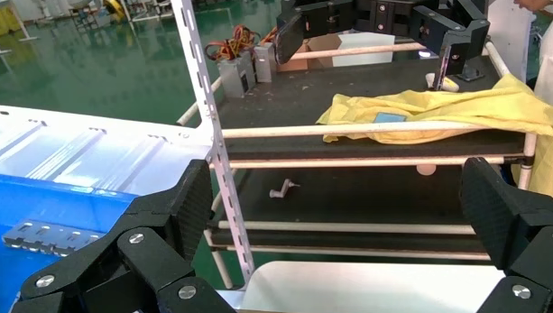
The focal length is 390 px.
Work out how far the yellow cloth near (435, 114) is from the camera's viewpoint. Answer: 1.1 m
quick q: the point at (421, 227) under 1.8 m from the cam? True or false? Answer: true
what depth is the point at (362, 94) at Answer: 1.4 m
what depth is the point at (232, 221) at Answer: 0.8 m
Find the distance between the point at (451, 187) and the camera. Answer: 1.5 m
Depth estimate for the point at (232, 117), please. Answer: 1.4 m
Estimate, in the real 3D scene, the distance from the point at (362, 94) to the yellow cloth near (435, 114). Answer: 0.3 m
Depth order question: does the point at (318, 235) come after the point at (67, 167) going away from the camera? True or false? Answer: true
